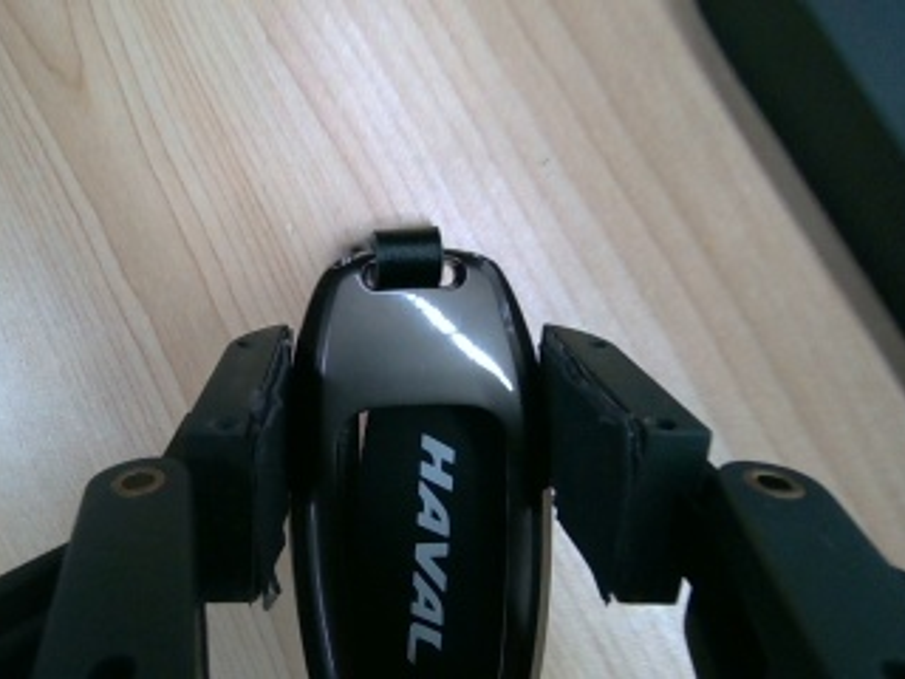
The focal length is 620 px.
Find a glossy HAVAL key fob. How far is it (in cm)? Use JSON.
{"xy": [417, 462], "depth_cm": 8.8}
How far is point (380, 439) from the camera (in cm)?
8.8
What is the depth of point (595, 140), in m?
0.17
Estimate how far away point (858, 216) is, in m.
0.16
